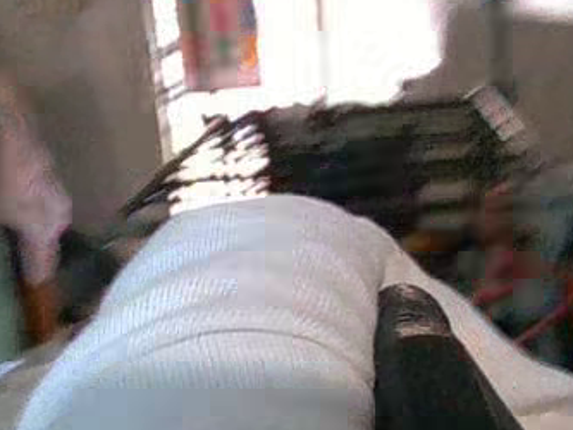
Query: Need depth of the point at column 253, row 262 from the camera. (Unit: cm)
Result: It's roughly 8.6cm from the lens.
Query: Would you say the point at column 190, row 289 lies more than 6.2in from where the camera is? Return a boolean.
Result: False
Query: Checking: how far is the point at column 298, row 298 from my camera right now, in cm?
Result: The depth is 8.2cm.
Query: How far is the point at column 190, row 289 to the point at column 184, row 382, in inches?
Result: They're about 0.6in apart.
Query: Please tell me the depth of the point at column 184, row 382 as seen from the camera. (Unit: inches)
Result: Maybe 2.6in.
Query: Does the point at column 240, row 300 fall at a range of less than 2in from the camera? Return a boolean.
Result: False
